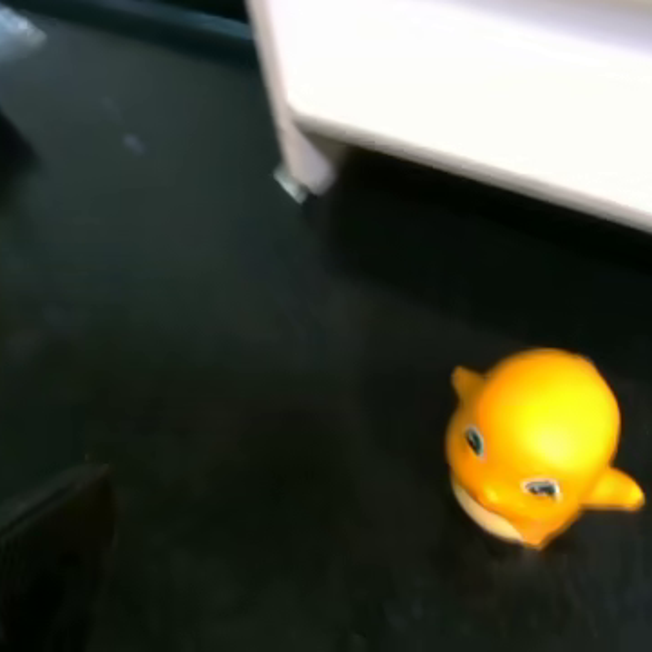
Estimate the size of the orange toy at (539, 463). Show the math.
True size: about 6.7 cm
Opposite edges: (509, 357), (559, 531)
Size in the image = sqrt((559 - 509)^2 + (531 - 357)^2) = 181 px
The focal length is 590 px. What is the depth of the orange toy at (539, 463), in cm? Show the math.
Depth = focal length * true size / size in the image = 590 * 6.7 / 181 = 21.8 cm
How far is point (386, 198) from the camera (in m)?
0.464
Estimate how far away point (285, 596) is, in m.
0.305
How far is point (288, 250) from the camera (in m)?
0.440
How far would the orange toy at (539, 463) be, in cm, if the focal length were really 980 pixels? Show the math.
Depth = focal length * true size / size in the image = 980 * 6.7 / 181 = 36.3 cm
